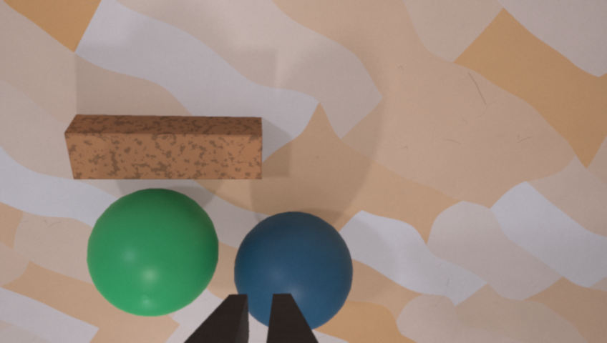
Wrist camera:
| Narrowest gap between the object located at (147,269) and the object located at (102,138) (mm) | 6 |
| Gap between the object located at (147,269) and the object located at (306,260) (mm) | 10 |
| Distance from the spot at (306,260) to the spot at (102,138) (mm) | 115 |
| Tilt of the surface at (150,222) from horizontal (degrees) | 63 |
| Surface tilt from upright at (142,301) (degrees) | 82 |
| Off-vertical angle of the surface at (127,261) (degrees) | 53 |
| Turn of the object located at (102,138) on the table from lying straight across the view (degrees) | 4 |
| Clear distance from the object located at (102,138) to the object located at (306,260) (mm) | 25 |
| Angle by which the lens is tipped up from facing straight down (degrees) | 33 |
